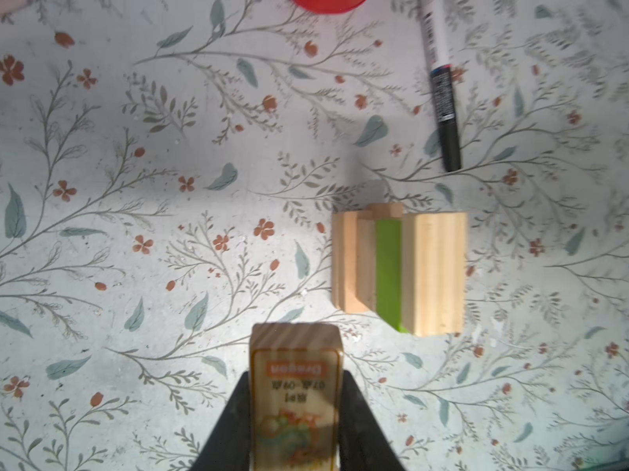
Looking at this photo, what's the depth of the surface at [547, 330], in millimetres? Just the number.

305

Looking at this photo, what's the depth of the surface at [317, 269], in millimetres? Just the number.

232

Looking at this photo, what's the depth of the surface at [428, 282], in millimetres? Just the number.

139

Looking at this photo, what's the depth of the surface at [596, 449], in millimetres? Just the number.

341

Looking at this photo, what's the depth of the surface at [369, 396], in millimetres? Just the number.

257

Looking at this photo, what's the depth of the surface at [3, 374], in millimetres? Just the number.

177

